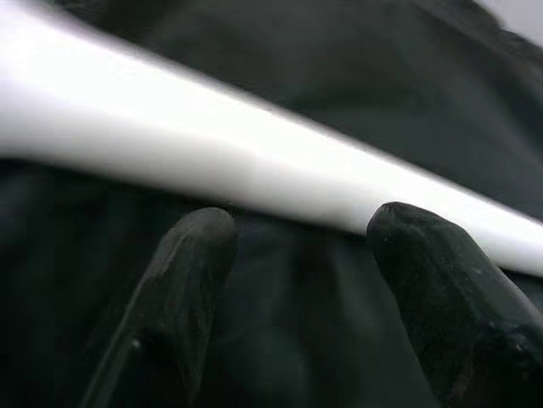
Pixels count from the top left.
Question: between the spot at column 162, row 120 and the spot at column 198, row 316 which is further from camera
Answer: The spot at column 162, row 120

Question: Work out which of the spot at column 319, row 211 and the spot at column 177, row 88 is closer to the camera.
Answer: The spot at column 177, row 88

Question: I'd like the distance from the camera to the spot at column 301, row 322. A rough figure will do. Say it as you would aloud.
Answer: Twelve centimetres

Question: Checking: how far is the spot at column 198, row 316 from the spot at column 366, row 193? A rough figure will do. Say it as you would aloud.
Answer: Eight centimetres

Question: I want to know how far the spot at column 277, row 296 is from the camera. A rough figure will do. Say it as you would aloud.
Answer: Twelve centimetres

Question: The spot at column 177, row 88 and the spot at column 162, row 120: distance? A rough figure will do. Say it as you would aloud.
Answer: One centimetre

